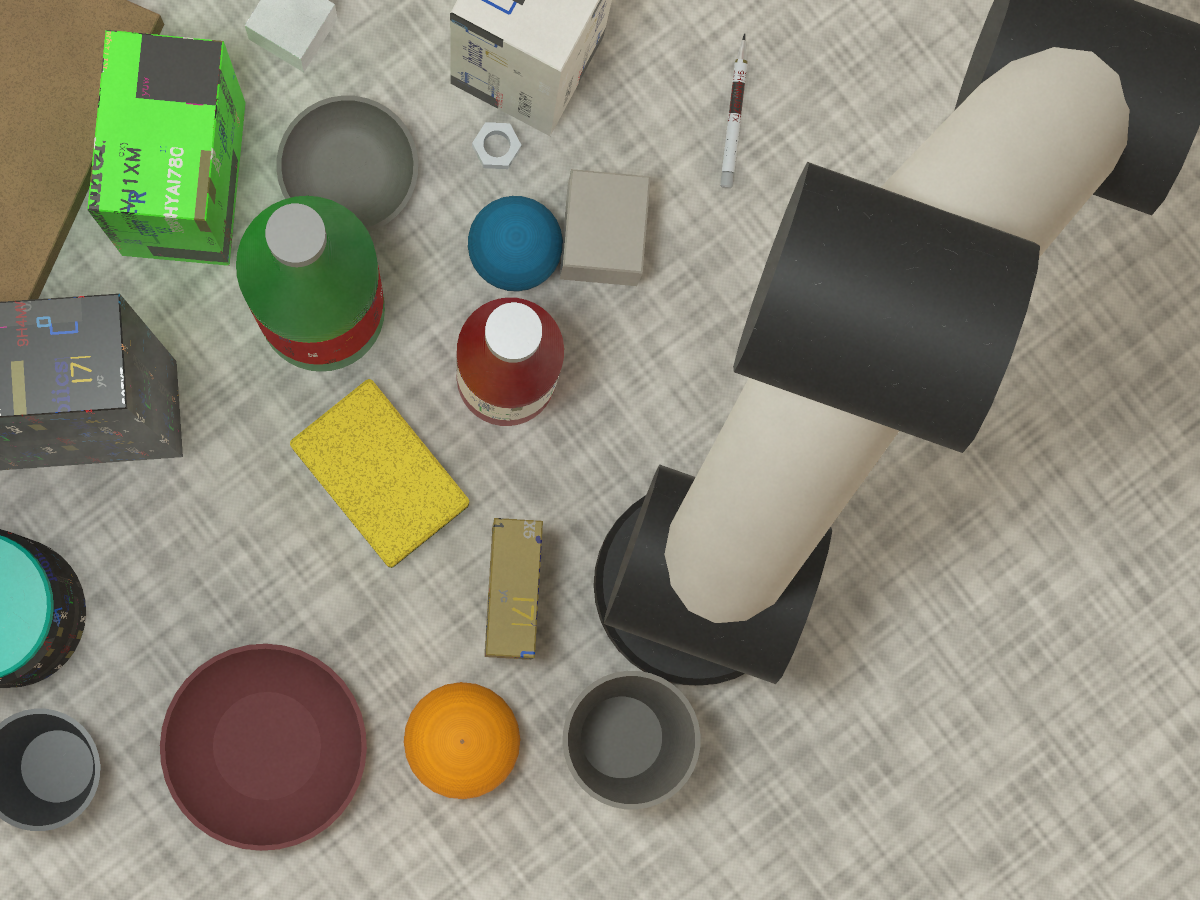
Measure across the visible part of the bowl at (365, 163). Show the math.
Real size ~ 8.4 cm
Edge pixels: (285, 132), (415, 183)
Apparent size = sqrt((415 - 285)**2 + (183 - 132)**2) = 140 px
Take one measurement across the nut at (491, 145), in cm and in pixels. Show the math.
Real size ~ 2.9 cm
Edge pixels: (472, 145), (520, 145)
Apparent size = 520 - 472 = 48 px
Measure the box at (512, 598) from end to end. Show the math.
Real size ~ 7.8 cm
Edge pixels: (509, 657), (517, 519)
Apparent size = sqrt((517 - 509)**2 + (657 - 519)**2) = 138 px
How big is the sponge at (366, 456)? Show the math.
Real size ~ 9.6 cm
Edge pixels: (329, 410), (431, 536)
Apparent size = sqrt((431 - 329)**2 + (536 - 410)**2) = 162 px
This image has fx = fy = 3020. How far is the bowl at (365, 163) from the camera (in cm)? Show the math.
Distance = focal length * real size / apparent size = 3020 * 8.4 / 140 = 181.2 cm
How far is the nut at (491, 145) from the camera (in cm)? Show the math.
Distance = focal length * real size / apparent size = 3020 * 2.9 / 48 = 182.5 cm
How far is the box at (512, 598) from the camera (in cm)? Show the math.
Distance = focal length * real size / apparent size = 3020 * 7.8 / 138 = 170.7 cm
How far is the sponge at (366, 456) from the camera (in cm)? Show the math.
Distance = focal length * real size / apparent size = 3020 * 9.6 / 162 = 179.0 cm
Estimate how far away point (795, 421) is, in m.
1.303
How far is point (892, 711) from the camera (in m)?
1.814
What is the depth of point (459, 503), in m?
1.786
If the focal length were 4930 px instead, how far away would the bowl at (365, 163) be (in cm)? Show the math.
Distance = focal length * real size / apparent size = 4930 * 8.4 / 140 = 295.8 cm
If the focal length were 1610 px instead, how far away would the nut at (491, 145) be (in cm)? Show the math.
Distance = focal length * real size / apparent size = 1610 * 2.9 / 48 = 97.3 cm
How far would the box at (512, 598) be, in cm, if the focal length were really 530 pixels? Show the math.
Distance = focal length * real size / apparent size = 530 * 7.8 / 138 = 30.0 cm
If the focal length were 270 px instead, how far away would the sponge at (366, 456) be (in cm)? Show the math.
Distance = focal length * real size / apparent size = 270 * 9.6 / 162 = 16.0 cm
